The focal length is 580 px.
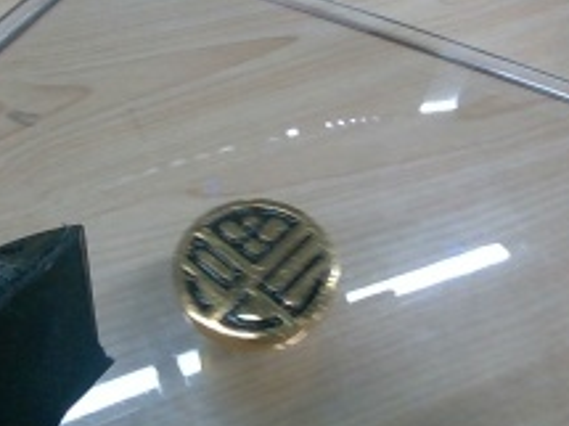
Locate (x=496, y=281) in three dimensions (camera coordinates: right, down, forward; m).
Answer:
(0.058, 0.019, 0.153)

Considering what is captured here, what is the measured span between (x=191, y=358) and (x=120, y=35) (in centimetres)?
12.1

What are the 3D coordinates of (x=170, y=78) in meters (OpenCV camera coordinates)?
(-0.037, -0.044, 0.194)

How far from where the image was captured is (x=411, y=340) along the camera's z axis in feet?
0.47

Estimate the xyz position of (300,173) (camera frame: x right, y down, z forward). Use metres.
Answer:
(0.005, -0.012, 0.173)

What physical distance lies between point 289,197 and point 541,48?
0.385 feet

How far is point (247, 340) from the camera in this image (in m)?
0.11

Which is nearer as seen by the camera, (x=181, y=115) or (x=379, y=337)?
(x=379, y=337)

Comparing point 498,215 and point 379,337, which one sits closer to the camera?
point 379,337

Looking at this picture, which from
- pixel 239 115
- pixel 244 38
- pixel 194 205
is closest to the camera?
pixel 194 205

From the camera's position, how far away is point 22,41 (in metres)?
0.20

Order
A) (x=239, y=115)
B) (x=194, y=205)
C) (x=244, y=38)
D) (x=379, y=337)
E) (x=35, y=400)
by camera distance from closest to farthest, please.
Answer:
1. (x=35, y=400)
2. (x=379, y=337)
3. (x=194, y=205)
4. (x=239, y=115)
5. (x=244, y=38)

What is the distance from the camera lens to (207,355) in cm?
14.0

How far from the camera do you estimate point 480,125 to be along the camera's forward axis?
0.611 feet

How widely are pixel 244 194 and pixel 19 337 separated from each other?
103mm

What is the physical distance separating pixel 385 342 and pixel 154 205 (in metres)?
0.07

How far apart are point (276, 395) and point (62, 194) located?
0.273ft

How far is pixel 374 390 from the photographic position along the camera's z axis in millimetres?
136

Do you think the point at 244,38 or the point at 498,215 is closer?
the point at 498,215

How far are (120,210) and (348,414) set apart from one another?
0.08 metres

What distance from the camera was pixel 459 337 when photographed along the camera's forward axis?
144mm

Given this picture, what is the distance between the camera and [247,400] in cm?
13.4

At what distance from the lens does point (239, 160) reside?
175 mm
